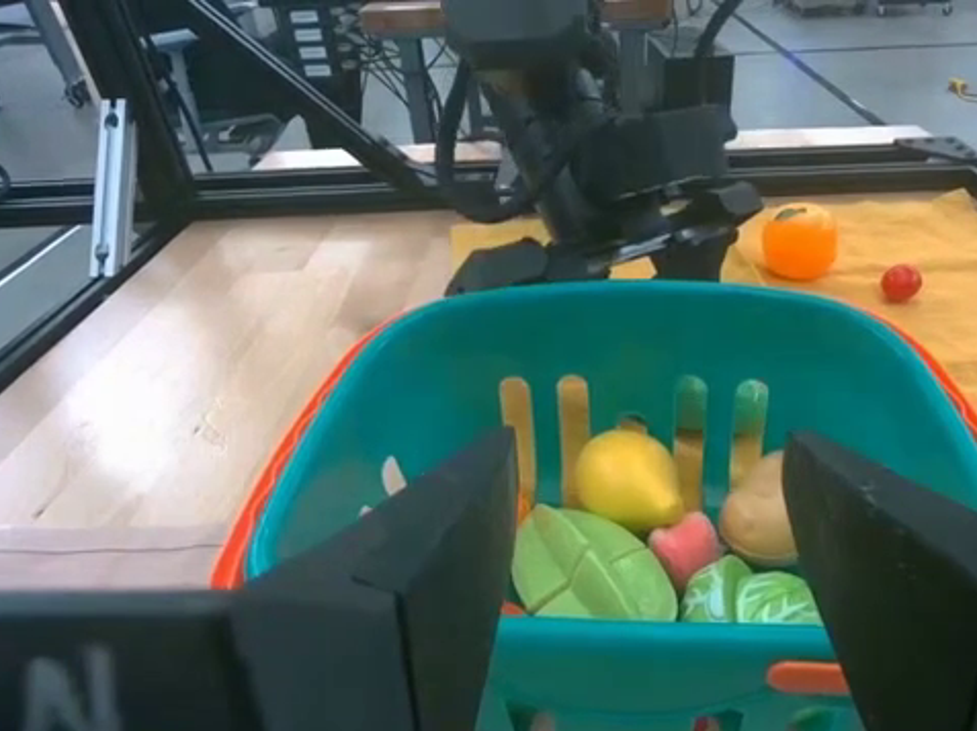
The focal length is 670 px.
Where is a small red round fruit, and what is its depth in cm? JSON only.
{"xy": [900, 283], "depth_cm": 44.8}
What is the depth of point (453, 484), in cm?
8.5
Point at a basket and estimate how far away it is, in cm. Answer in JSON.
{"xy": [621, 676], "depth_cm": 15.7}
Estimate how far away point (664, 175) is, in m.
0.32
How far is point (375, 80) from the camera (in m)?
1.96
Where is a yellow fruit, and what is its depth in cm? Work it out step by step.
Pixel: (625, 474)
Opposite edges: (578, 489), (677, 472)
Size in the image = sqrt((677 - 578)^2 + (489 - 472)^2) = 100 px
True size: about 4.3 cm
Distance from the camera = focal length * true size / size in the image = 670 * 4.3 / 100 = 28.8 cm
